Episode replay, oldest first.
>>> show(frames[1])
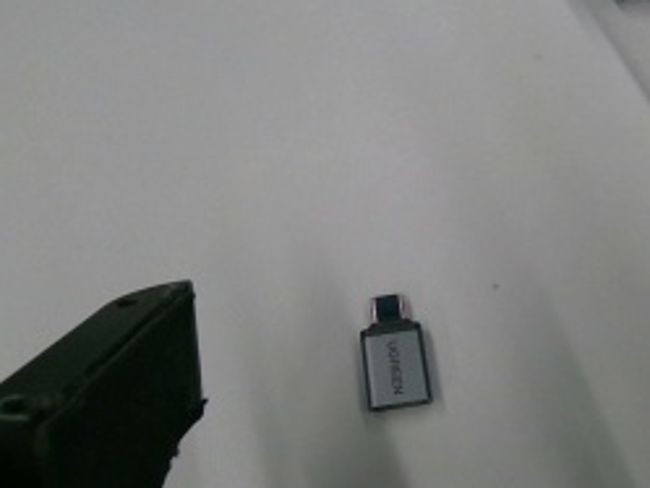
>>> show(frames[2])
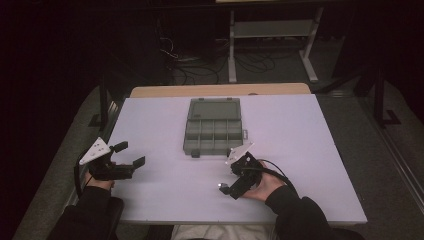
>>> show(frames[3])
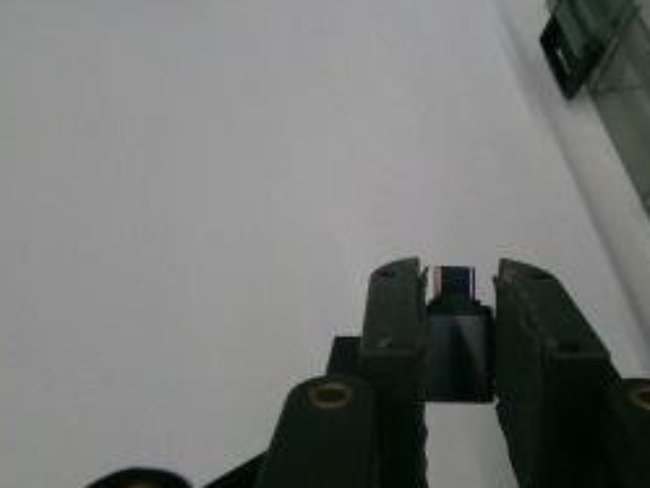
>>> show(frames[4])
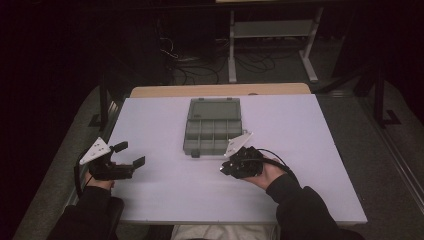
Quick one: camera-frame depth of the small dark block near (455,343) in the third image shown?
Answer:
About 3.4 in
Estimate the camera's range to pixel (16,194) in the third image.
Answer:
About 7.9 in
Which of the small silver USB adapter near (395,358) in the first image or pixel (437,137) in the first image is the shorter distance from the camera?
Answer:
The small silver USB adapter near (395,358) in the first image
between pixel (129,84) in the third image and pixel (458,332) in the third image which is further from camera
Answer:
Pixel (129,84) in the third image
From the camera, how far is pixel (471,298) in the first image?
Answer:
About 5.3 in
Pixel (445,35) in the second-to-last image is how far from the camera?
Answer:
About 8.4 in
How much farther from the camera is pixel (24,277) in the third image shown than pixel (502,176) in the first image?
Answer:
1.6 in
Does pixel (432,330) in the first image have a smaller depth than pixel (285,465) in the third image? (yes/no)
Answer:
No
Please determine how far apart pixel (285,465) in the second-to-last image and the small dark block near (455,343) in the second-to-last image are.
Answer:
About 1.5 in
